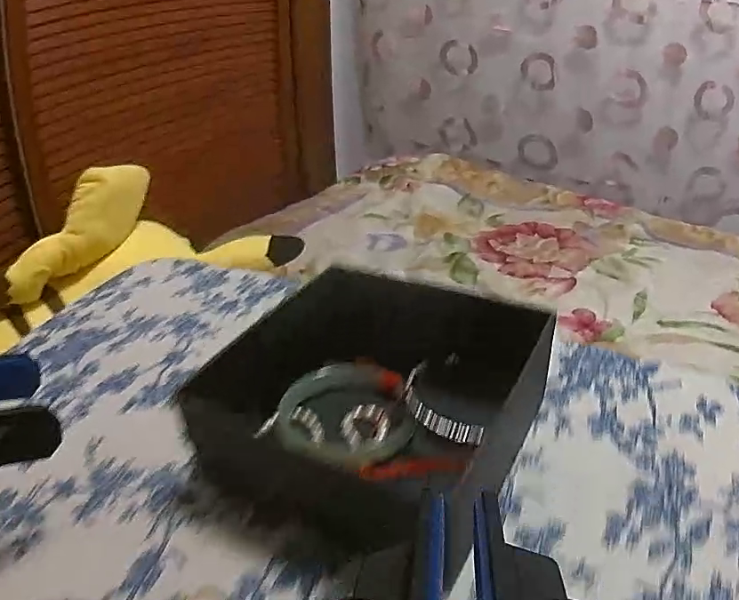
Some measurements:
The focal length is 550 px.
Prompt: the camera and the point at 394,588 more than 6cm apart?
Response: Yes

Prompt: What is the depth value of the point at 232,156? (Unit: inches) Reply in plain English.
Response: From the viewpoint of this photo, the point at 232,156 is 48.1in away.

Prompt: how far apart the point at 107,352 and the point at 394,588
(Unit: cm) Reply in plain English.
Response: distance from the point at 107,352 to the point at 394,588 is roughly 33.8cm

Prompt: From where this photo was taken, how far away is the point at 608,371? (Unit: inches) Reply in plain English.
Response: Looking through the camera, the point at 608,371 is about 11.6in away.

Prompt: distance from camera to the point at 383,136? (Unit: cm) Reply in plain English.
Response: In this image, the depth of the point at 383,136 is roughly 232.8cm.

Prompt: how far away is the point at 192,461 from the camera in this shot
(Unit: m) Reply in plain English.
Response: The point at 192,461 is at a depth of 0.262m.

